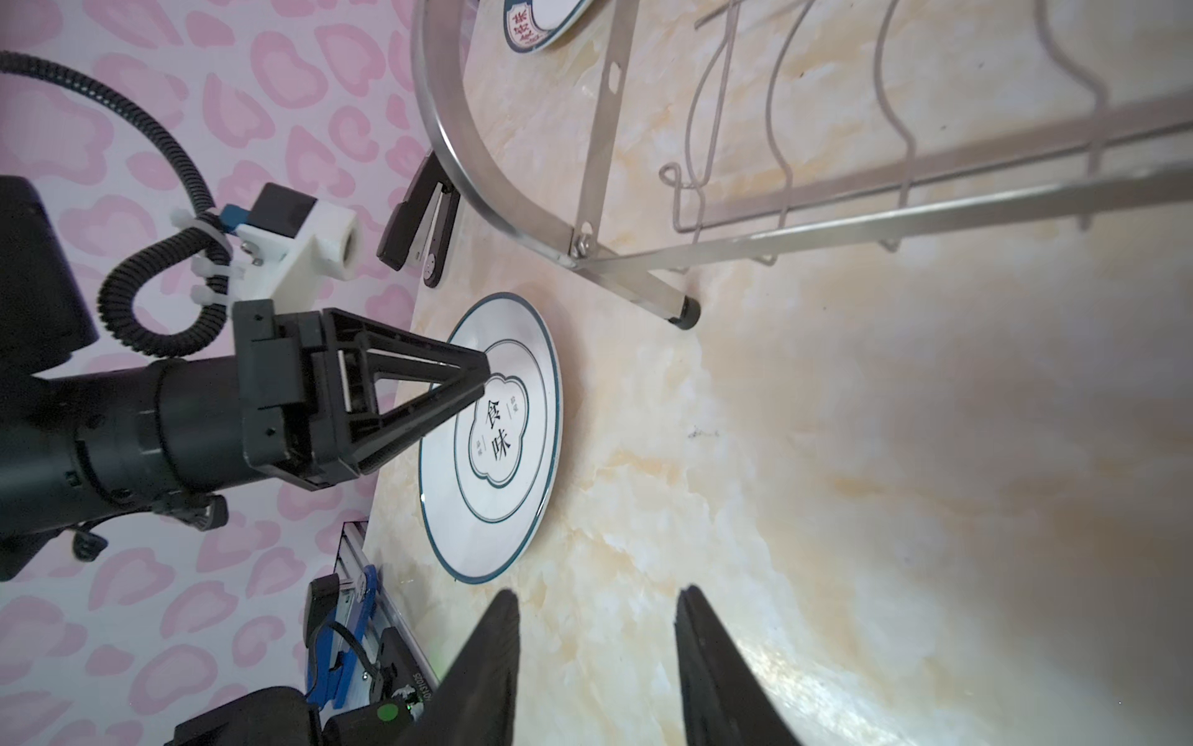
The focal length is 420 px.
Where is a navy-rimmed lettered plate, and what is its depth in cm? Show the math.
Pixel: (491, 454)
Endpoints: (456, 578), (529, 305)
Apparent span = sqrt((529 - 456)**2 + (578 - 305)**2) = 283 px
Actual span ~ 20.5 cm
Distance = focal length * actual span / apparent span = 420 * 20.5 / 283 = 30.4 cm
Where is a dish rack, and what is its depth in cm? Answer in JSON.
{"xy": [1050, 141], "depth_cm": 13.1}
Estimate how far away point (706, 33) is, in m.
0.244
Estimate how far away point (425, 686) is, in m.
0.344
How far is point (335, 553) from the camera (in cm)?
57.6
